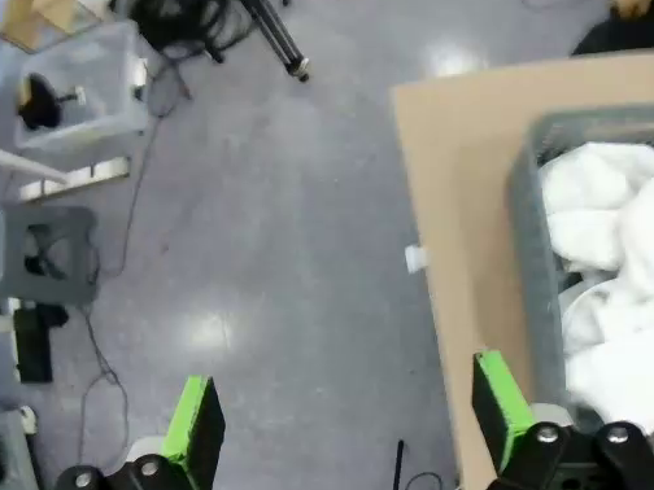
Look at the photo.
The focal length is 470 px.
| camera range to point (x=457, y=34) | 1319 millimetres |
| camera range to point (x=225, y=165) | 1424 millimetres |
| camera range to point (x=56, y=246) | 1532 millimetres |
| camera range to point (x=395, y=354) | 1296 millimetres |
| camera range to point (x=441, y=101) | 444 millimetres |
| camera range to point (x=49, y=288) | 1259 millimetres |
